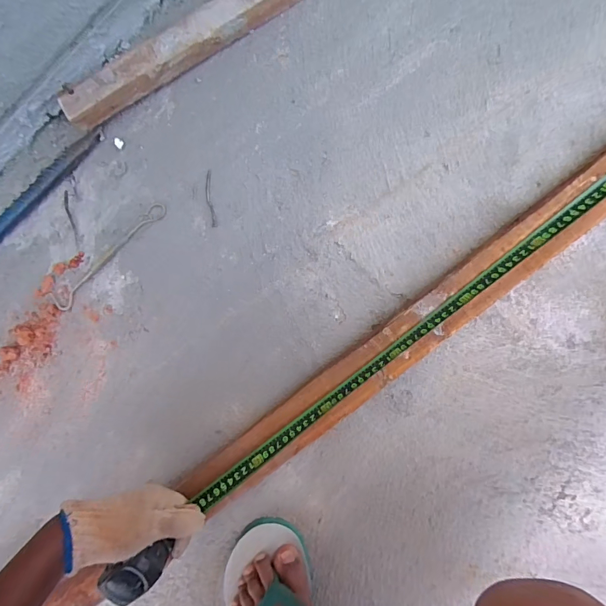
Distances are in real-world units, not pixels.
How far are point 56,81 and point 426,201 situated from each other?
485 mm

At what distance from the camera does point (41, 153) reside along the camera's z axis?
0.551 meters

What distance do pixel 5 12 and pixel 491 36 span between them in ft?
1.775

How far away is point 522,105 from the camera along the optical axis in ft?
1.555

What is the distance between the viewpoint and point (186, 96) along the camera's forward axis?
0.522 metres

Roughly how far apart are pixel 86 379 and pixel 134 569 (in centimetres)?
25.2

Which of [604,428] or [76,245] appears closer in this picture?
[604,428]

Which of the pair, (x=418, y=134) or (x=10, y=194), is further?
(x=10, y=194)

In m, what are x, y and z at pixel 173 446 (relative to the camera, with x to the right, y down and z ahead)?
(-0.172, 0.191, 0.516)

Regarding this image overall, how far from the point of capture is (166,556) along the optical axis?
416 millimetres

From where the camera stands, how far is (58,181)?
53.5cm

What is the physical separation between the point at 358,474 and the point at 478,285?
0.902 feet

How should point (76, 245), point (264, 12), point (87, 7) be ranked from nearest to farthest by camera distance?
1. point (87, 7)
2. point (264, 12)
3. point (76, 245)

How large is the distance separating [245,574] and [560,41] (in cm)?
75.7

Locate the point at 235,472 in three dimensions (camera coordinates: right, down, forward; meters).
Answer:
(-0.078, 0.197, 0.449)

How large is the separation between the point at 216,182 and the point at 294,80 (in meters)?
0.166

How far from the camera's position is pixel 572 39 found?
1.545 feet

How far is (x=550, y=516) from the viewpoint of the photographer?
0.467m

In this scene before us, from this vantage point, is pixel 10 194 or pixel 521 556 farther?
pixel 10 194

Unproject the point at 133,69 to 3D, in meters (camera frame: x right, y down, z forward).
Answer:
(-0.204, -0.281, 0.467)

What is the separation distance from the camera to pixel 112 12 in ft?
1.543

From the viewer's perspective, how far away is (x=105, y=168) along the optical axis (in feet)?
1.745

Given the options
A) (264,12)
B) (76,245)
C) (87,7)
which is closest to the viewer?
(87,7)
